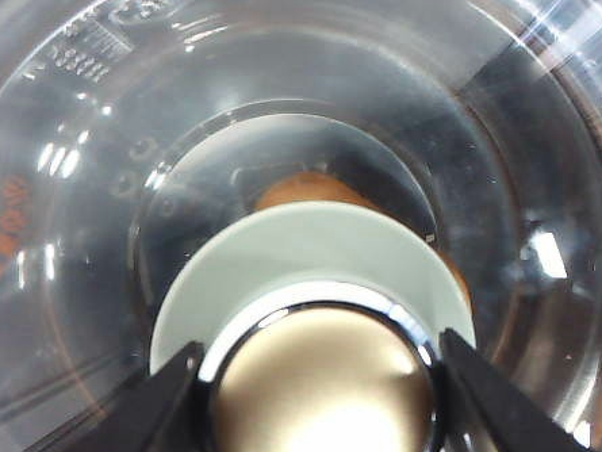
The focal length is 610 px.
Less than 31 centimeters between the lens and pixel (545,311)? Return JSON. -> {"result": true}
Estimate the distance from the camera to pixel (292,328). In centimeters, please. Return JSON. -> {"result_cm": 10.6}
Is pixel (26,75) at a shallower depth than pixel (525,177)? Return JSON. -> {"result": true}
